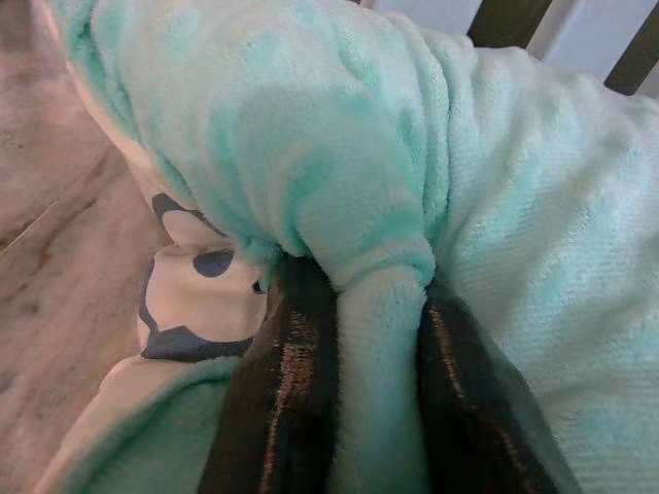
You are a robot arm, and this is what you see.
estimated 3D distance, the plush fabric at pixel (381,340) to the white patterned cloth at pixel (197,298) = 6.4 cm
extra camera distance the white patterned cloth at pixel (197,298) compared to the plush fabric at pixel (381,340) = 4.8 cm
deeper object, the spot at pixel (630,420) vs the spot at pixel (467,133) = the spot at pixel (467,133)
